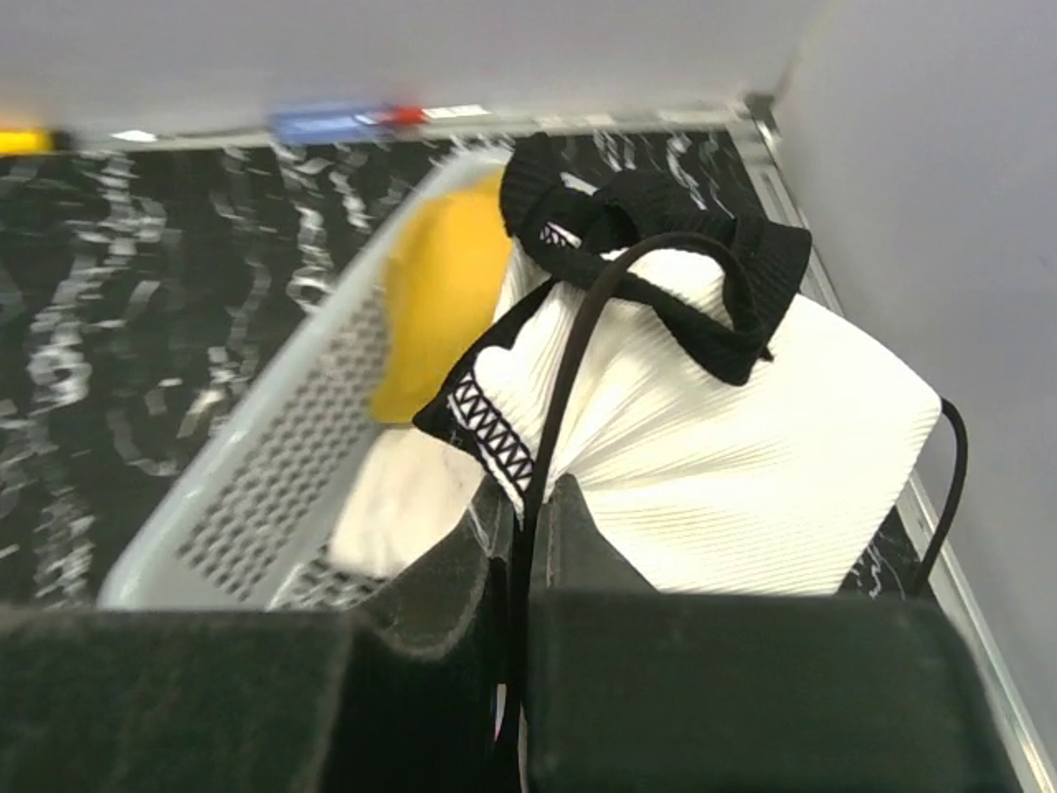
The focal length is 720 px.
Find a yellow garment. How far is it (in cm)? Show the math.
Pixel: (438, 296)
Edges: (404, 424), (466, 189)
Apparent size = √((466 − 404)² + (424 − 189)²) = 243 px
Real size ≈ 14.5 cm
Distance from the camera = focal length × real size ÷ apparent size = 720 × 14.5 ÷ 243 = 43.0 cm
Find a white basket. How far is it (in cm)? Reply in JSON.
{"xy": [265, 496], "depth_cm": 37.3}
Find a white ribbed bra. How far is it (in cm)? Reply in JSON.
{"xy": [729, 446], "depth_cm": 15.9}
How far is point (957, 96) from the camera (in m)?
0.492
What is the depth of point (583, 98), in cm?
62.9
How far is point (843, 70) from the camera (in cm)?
59.1
